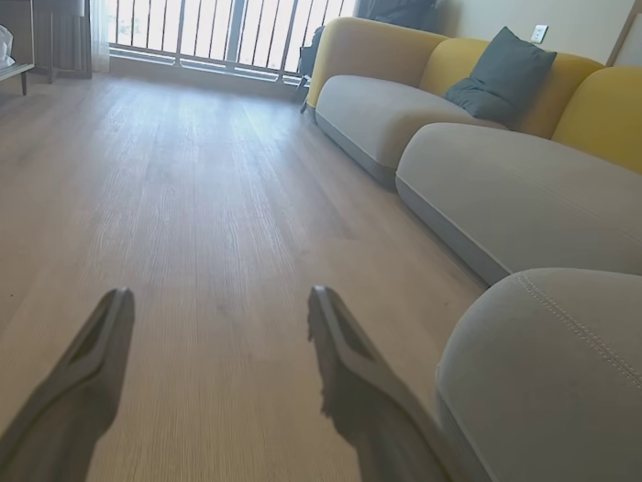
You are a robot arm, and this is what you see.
What distance separates the surface at 609,297 from the camera? [cm]

63.1

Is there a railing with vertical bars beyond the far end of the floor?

Yes, a railing with vertical bars is visible there.

how much farther is the surface at 223,72 compared to the surface at 195,334
[cm]

260.6

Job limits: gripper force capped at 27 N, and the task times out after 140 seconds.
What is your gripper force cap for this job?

27 N

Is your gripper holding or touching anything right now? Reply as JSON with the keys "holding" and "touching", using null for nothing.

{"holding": null, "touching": null}

Which object has the greater depth, the surface at 177,5 or the seat at 575,388?

surface at 177,5

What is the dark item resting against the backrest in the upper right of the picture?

A dark grey-green cushion

